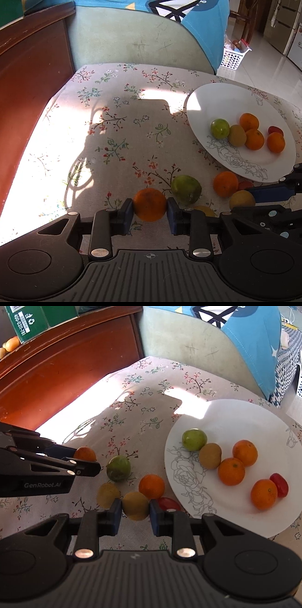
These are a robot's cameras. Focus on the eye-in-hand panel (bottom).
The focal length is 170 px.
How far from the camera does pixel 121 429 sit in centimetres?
26.5

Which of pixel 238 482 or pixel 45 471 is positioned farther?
pixel 238 482

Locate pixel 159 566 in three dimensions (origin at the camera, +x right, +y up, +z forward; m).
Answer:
(0.004, -0.037, 0.050)

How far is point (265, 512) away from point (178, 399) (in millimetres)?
216

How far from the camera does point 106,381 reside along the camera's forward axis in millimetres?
351

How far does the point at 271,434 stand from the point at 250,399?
80 millimetres

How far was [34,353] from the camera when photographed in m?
0.21

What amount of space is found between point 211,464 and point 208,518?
0.11 m

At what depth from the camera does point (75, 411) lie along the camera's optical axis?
0.32 metres

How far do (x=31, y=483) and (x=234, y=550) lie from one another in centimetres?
12.8

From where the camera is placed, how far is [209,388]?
0.29 metres

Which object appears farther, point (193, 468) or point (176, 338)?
point (176, 338)

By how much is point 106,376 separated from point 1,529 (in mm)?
382

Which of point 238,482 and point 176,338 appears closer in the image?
point 238,482

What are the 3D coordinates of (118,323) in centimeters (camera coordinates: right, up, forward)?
(-6.4, 30.2, 30.0)

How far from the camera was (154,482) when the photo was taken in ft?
0.59

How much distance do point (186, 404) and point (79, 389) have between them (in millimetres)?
236

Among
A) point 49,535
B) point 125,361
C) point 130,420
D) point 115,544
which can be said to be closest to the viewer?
point 49,535

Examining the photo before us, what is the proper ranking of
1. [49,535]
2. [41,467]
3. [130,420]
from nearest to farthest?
[49,535], [41,467], [130,420]

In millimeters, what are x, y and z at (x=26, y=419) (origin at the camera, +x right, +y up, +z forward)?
(-254, 80, 285)

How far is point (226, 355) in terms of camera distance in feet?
0.84

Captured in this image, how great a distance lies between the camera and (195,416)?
0.785 feet

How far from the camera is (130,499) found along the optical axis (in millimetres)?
139
